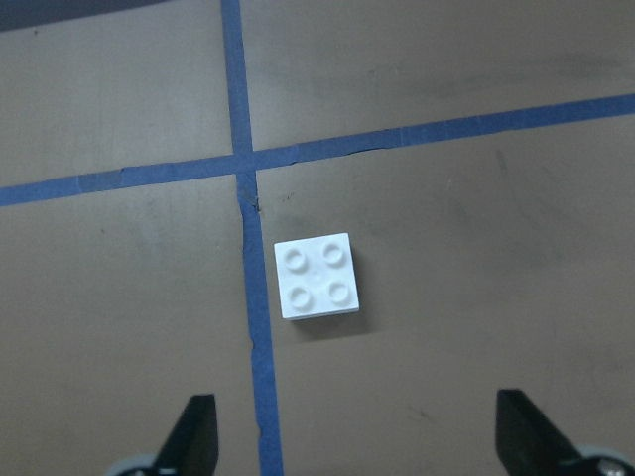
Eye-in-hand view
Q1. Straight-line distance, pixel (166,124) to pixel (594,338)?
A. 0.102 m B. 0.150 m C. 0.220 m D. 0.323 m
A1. C

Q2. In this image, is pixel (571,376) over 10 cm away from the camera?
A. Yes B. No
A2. A

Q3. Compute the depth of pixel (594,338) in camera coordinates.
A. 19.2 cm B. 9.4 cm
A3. A

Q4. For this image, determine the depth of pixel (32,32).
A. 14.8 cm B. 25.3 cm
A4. B

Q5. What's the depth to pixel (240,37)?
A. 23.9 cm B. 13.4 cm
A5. A

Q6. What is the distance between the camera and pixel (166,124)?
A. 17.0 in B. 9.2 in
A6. B

